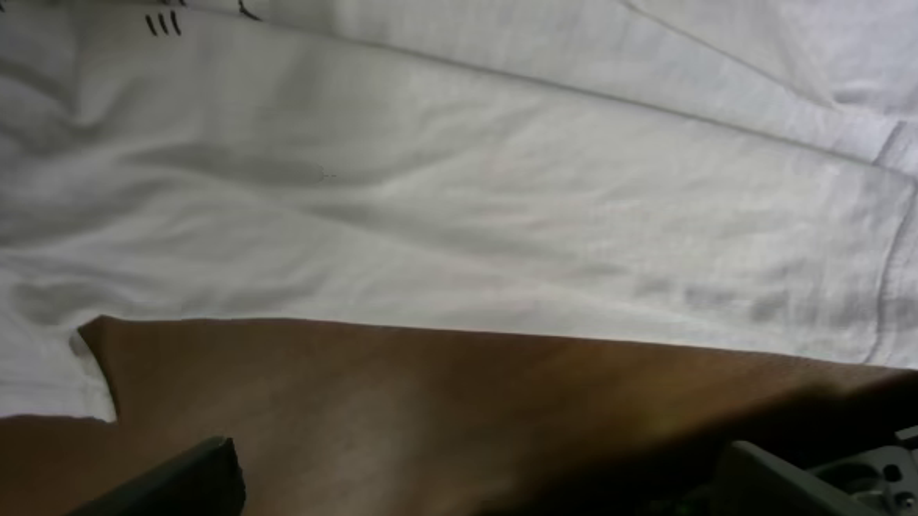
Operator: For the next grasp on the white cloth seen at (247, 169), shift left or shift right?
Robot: Should be left.
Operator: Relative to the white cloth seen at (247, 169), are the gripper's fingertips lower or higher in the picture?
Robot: In the picture, the gripper's fingertips appear lower than the white cloth seen at (247, 169).
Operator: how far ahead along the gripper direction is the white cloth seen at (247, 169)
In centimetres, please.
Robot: That'd be 16 cm.
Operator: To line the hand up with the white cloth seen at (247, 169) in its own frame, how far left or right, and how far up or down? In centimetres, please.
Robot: The gripper should go 11 cm to the left and 2 cm up.
